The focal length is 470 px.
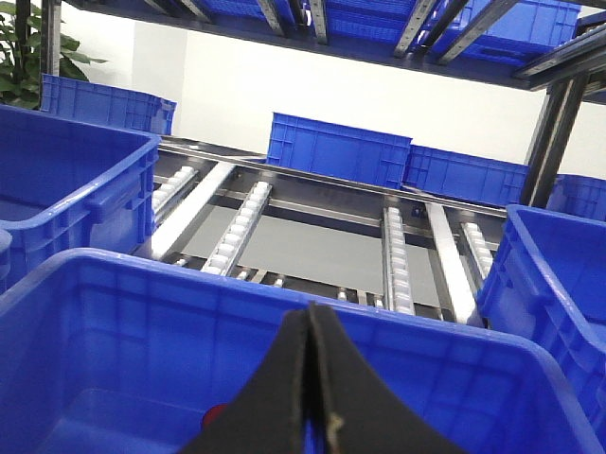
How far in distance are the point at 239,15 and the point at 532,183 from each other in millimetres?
1314

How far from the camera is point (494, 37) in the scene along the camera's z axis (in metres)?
1.58

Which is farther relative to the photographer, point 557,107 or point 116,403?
point 557,107

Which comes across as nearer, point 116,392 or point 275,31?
point 116,392

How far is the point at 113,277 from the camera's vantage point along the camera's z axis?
16.34 inches

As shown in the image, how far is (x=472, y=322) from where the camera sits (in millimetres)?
666

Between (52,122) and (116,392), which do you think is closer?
(116,392)

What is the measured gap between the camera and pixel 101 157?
73.1 cm

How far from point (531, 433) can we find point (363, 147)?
1.10 meters

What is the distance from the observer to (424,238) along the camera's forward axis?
1018 mm

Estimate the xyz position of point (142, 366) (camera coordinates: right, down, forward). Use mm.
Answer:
(-153, 146, 456)

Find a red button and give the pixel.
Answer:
(216, 412)

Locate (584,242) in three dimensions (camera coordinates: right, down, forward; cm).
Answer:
(41.8, 3.9, 69.1)

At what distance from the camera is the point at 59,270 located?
0.39 m

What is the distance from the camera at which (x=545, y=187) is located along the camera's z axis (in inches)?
68.27

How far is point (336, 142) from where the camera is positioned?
1411 millimetres

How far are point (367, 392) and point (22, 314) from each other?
357 millimetres

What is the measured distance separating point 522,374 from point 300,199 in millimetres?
731
